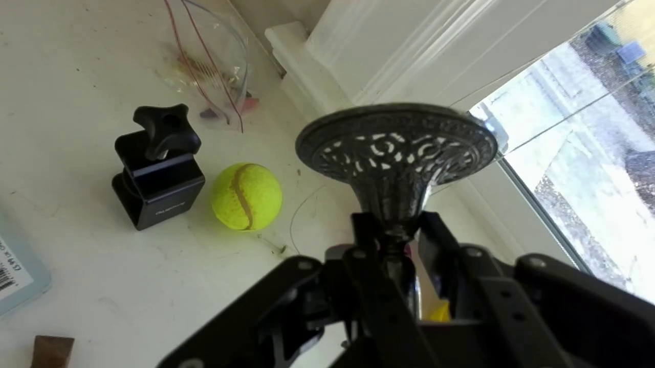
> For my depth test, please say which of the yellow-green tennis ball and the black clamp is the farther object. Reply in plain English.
Between the yellow-green tennis ball and the black clamp, the greater distance from the camera belongs to the yellow-green tennis ball.
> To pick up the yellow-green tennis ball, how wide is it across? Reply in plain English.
The width across the yellow-green tennis ball works out to 0.062 m.
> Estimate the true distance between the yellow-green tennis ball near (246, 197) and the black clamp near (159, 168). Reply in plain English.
The Euclidean distance from the yellow-green tennis ball to the black clamp measures 0.074 m.
